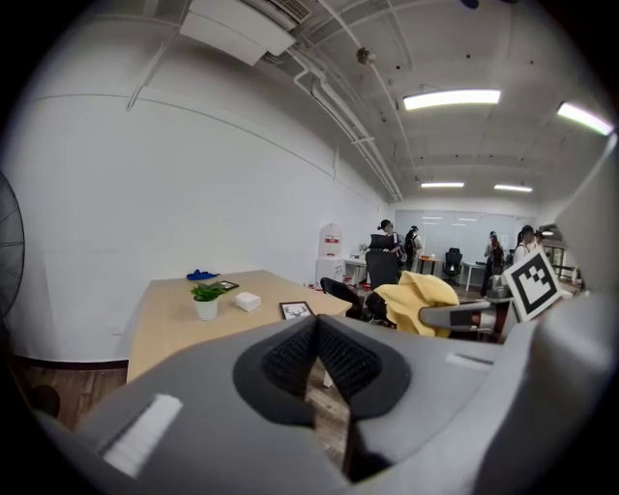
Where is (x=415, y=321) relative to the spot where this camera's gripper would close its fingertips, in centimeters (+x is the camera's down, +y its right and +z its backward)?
(6.0, 15.0, -6.8)

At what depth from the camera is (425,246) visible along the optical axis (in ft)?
12.803

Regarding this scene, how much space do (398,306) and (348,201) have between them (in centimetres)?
268.9

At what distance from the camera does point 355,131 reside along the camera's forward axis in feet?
6.012

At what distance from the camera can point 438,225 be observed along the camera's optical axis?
365.2 cm

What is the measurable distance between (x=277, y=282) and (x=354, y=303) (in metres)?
0.617

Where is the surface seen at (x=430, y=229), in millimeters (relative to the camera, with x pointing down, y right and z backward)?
(-546, 3792, -3815)

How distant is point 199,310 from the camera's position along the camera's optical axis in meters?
0.471

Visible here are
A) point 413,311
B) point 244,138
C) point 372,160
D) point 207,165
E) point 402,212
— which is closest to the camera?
point 413,311

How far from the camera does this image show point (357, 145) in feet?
6.805

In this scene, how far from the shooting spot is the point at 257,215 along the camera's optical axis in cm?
134.7

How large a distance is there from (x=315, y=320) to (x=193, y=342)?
0.522 metres

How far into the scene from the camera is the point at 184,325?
0.409 metres

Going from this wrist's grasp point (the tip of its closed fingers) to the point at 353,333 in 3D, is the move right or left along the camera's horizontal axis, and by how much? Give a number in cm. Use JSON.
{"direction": "right", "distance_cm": 1.8}

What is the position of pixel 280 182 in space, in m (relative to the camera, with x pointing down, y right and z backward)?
(-0.710, -0.337, -1.499)

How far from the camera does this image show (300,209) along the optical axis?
5.764 ft

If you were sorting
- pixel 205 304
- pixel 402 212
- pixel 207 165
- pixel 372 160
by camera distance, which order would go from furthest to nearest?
pixel 402 212, pixel 372 160, pixel 207 165, pixel 205 304

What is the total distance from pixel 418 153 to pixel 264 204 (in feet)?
14.446

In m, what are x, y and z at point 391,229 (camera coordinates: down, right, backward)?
(-0.324, 1.507, -2.514)

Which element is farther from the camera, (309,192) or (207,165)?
(309,192)

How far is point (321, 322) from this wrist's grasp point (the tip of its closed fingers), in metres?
0.010

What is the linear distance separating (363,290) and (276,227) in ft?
4.441

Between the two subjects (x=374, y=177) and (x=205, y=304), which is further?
(x=374, y=177)

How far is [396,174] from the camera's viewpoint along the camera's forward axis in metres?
3.871

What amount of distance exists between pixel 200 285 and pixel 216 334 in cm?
21.3

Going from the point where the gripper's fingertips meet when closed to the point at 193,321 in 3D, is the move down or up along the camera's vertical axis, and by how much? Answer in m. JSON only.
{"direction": "down", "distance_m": 0.246}
